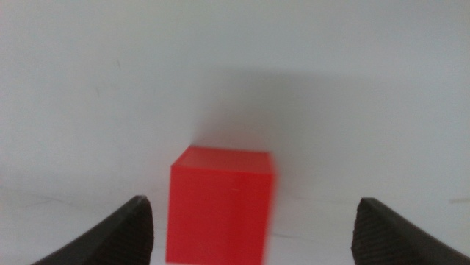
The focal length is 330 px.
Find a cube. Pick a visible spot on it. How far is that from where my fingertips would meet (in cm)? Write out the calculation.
Where the fingertips would meet: pixel (250, 224), depth ≈ 11.9 cm
Cube: pixel (219, 213), depth ≈ 15.6 cm
Forward = object depth - fingertip depth = 15.6 - 11.9 = 3.7 cm
Right of the fingertips ≈ -1.2 cm
Down from the fingertips ≈ 0.5 cm
Distance = √(forward² + right² + down²) = √(3.7² + (-1.2)² + 0.5²) = 3.9 cm
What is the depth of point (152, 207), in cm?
20.4
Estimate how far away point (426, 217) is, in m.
0.203
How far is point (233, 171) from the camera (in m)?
0.154
